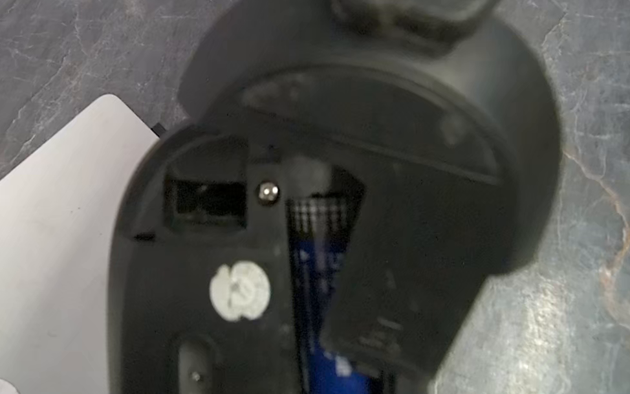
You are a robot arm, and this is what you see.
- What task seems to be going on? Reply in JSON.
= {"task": "opening or closing the battery compartment of a black computer mouse"}
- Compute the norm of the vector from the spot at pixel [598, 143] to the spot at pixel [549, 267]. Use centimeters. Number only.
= 8.2
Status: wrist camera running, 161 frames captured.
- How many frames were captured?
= The wrist camera has captured 161 frames.
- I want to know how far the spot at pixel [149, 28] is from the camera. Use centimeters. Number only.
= 31.0
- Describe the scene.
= A black computer mouse lies upside down with its battery compartment partly uncovered, showing a blue battery inside. A dark, rounded piece sits over the right side of it. The surface behind is grey with marble-like veins, and a pale flat object lies on the left.
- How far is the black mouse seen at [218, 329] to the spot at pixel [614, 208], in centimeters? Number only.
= 26.6
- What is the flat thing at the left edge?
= A plain, pale grey or white panel
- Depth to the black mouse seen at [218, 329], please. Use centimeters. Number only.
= 6.9
